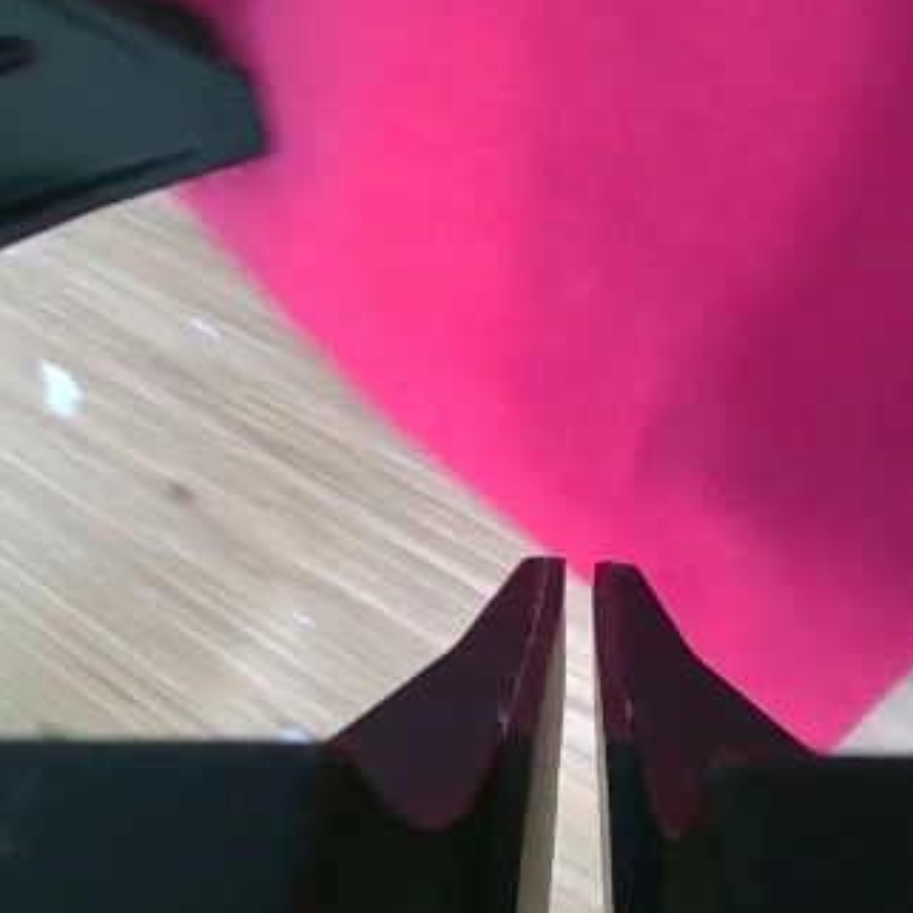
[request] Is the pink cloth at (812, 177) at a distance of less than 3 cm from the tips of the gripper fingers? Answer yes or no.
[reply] No
